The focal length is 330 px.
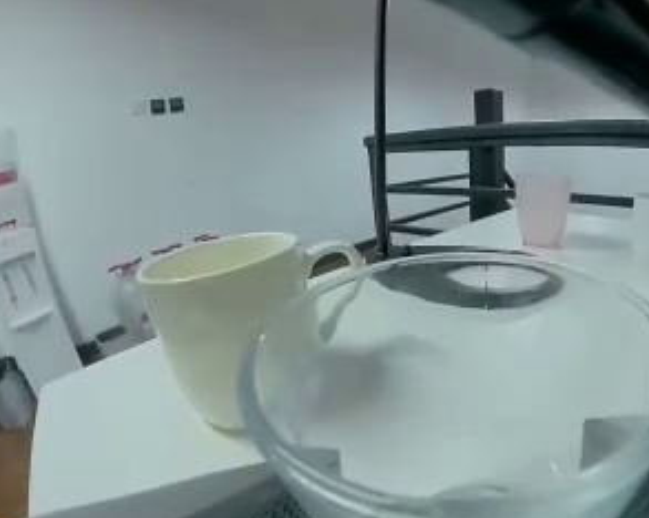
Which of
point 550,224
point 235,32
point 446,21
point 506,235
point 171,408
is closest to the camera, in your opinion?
point 171,408

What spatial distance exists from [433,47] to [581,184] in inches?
110.59

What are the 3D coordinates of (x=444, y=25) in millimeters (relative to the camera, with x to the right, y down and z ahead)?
(1079, -2526, 3021)

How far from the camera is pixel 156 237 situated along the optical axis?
2.222 metres

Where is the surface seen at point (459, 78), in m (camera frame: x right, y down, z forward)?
(1.364, -2.056, 3.272)

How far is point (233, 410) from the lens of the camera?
0.604 ft

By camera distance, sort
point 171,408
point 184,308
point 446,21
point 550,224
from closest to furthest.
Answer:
point 184,308, point 171,408, point 550,224, point 446,21

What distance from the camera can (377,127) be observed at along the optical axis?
350 mm

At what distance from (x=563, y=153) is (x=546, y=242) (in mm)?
4795

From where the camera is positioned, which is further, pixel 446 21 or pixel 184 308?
pixel 446 21

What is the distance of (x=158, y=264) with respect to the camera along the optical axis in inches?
8.32

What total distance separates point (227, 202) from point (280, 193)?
39.8 cm

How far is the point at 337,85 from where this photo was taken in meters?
2.648

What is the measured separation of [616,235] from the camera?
38.4cm

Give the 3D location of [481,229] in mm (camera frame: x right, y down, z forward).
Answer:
(259, -54, 516)

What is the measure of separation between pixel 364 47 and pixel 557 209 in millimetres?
2912

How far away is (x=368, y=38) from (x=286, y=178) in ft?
4.705

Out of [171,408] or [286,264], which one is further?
[171,408]

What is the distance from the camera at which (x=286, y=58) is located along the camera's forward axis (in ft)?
7.931

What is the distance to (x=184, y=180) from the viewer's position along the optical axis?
2267 millimetres

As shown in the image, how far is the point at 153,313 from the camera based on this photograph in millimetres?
182

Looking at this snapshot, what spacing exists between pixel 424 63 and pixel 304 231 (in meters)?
2.050

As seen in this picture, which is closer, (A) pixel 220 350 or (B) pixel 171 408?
(A) pixel 220 350
